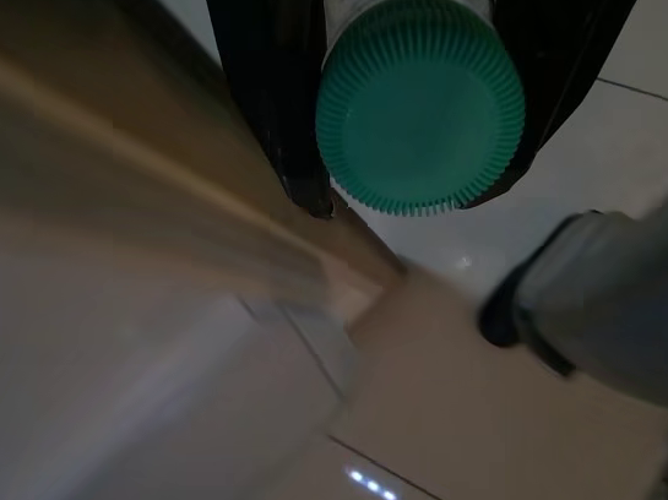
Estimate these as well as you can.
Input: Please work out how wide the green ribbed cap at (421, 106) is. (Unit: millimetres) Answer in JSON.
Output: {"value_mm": 31}
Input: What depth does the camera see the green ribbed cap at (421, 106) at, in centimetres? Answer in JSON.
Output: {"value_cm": 6.9}
